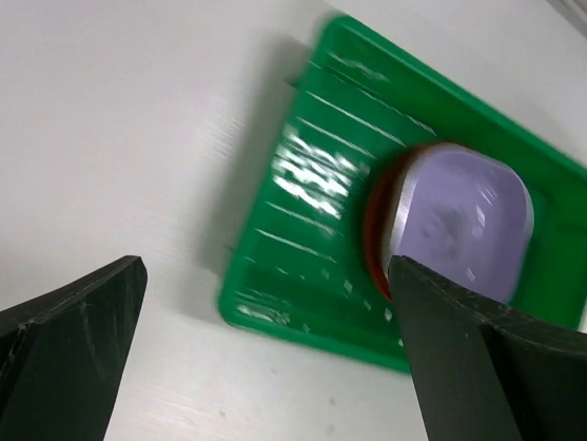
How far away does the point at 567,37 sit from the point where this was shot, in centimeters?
That's 48.0 cm.
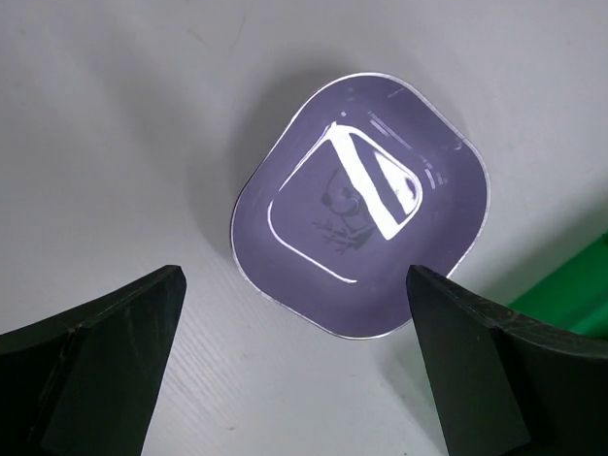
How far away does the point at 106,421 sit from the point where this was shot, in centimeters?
That's 9.4 cm.
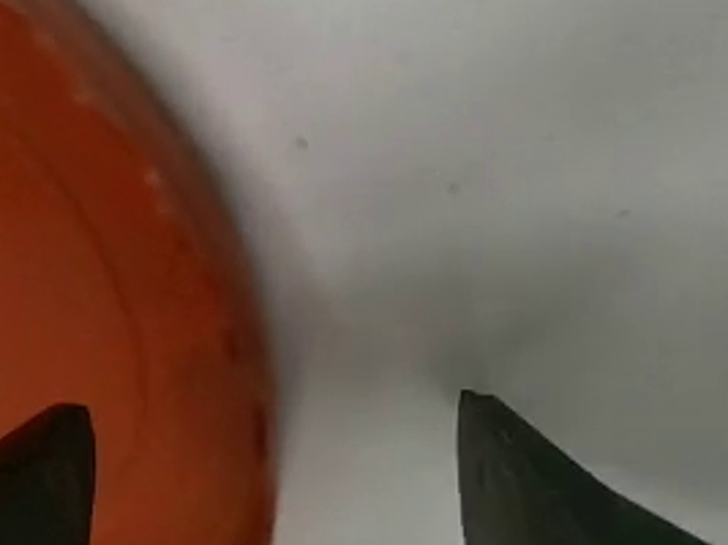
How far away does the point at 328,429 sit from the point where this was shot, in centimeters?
That's 16.8 cm.
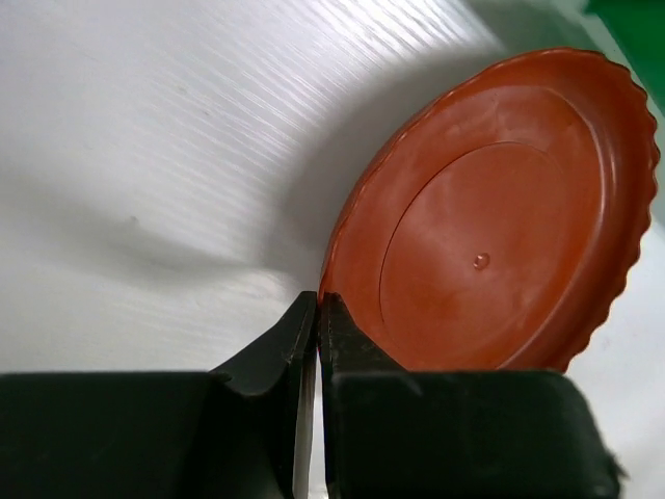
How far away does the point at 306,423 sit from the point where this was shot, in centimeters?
That's 10.4 cm.
